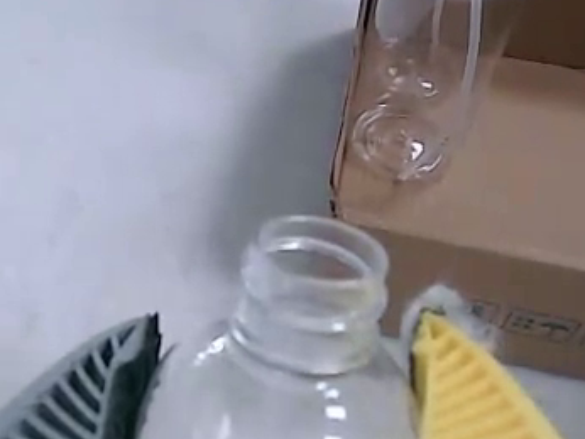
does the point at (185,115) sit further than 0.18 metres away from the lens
Yes
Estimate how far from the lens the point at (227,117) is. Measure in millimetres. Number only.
295
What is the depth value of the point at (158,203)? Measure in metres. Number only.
0.264
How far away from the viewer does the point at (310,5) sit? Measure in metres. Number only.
0.345
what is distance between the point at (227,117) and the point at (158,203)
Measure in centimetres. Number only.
5.1
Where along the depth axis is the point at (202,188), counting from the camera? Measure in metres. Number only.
0.271
